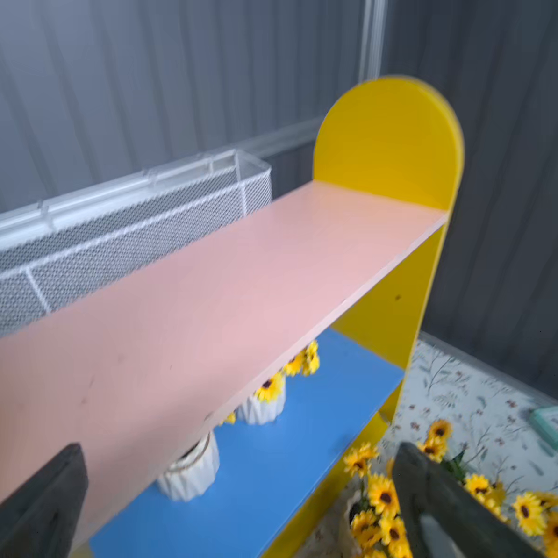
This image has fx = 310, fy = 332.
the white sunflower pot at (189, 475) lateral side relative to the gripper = left
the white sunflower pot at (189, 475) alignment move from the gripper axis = 5.8 cm left / 28.0 cm down
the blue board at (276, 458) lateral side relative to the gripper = right
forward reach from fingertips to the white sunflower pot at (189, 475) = 17.6 cm
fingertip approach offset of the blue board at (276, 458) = 22.4 cm
